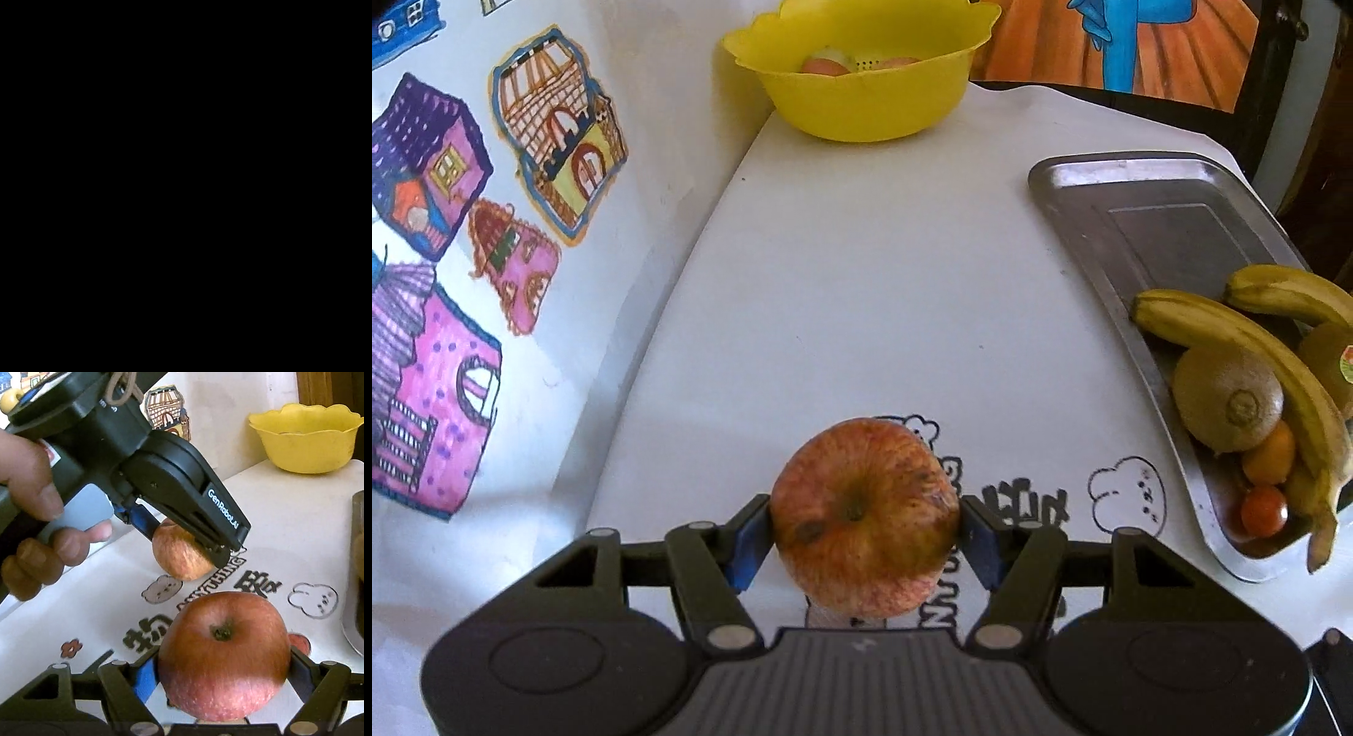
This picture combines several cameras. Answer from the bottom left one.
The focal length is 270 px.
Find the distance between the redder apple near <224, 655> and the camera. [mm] About 98 millimeters.
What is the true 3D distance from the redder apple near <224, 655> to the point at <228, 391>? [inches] About 18.9 inches.
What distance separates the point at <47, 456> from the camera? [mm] About 98 millimeters.
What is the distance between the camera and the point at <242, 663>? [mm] About 95 millimeters.
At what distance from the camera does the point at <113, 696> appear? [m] About 0.069 meters.
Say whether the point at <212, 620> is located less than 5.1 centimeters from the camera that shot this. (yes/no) No.
